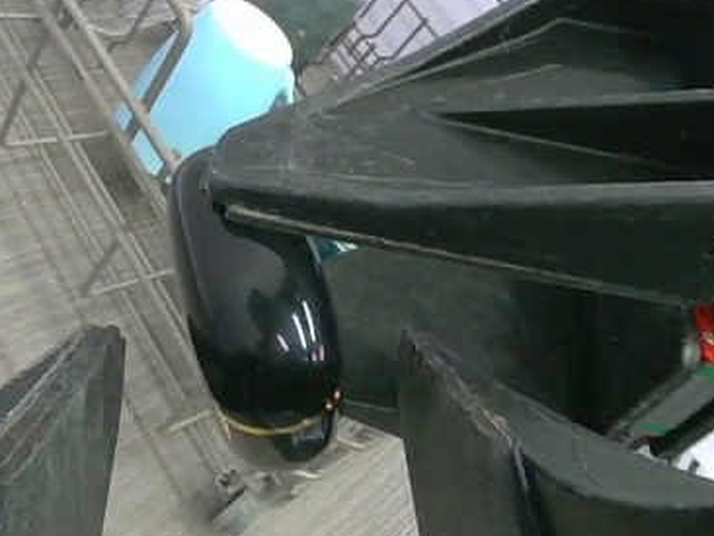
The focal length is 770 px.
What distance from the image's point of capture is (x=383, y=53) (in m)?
0.808

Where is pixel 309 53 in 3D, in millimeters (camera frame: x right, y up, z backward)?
(-40, 177, -629)

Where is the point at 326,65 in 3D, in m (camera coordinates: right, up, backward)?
(-0.030, 0.198, -0.745)

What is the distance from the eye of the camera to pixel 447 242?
0.112 meters

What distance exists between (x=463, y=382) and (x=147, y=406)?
0.351 meters

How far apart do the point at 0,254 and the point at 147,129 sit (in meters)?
0.159

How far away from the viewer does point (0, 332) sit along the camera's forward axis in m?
0.400

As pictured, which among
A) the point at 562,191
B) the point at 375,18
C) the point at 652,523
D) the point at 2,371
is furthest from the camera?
the point at 375,18

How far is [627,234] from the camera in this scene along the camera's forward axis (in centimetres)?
10.8

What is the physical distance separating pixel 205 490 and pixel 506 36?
354mm

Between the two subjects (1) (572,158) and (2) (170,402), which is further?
(2) (170,402)

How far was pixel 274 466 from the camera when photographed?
0.390 ft

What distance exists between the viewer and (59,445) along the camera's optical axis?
0.334 ft

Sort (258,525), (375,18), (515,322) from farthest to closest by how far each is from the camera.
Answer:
(375,18), (258,525), (515,322)

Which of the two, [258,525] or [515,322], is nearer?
[515,322]

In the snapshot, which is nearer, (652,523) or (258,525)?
(652,523)

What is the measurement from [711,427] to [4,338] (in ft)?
1.184

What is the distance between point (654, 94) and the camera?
0.388 ft

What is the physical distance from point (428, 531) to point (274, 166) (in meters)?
0.062

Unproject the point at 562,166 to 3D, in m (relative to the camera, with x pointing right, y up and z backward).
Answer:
(0.031, 0.016, -0.121)

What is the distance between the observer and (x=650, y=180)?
0.123m

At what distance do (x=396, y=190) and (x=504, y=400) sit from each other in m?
0.033

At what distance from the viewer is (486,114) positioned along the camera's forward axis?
121 millimetres
